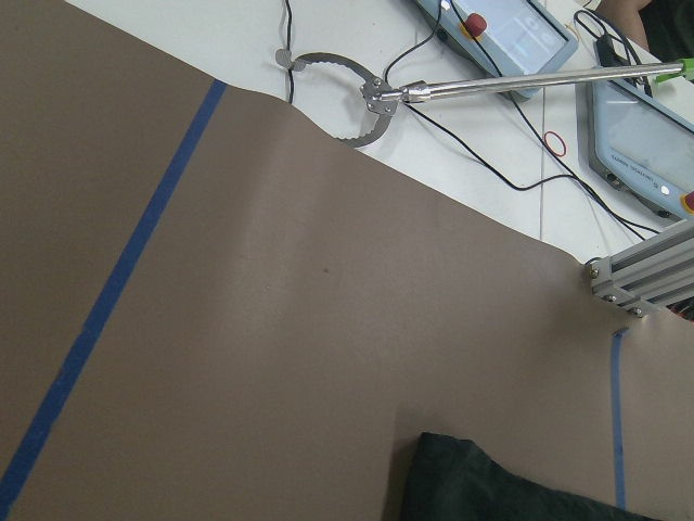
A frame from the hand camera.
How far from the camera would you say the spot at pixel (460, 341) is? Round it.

38 centimeters

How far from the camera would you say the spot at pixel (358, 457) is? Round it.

32 centimeters

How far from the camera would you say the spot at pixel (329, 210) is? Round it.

38 centimeters

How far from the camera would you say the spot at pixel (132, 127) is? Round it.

34 centimeters

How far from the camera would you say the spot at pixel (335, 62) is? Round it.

58 centimeters

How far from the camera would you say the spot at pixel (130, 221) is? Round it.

31 centimeters

